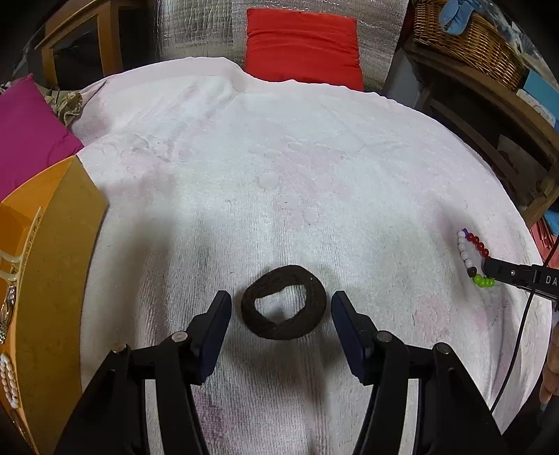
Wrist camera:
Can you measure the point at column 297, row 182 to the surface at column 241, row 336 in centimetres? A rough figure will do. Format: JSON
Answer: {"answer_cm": 13}
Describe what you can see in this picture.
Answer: My black gripper is reaching towards a dark ring-shaped band on a table covered with a white cloth, while another gripper on the right holds a colourful beaded bracelet.
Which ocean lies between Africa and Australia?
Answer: The Indian Ocean lies between Africa and Australia.
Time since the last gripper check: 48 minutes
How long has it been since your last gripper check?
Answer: 48 minutes.
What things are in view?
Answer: A dark band, a beaded bracelet, a white cloth, cushions, a yellow box, a wicker basket and black grippers.
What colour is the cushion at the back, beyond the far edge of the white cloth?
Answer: The cushion at the back is red.
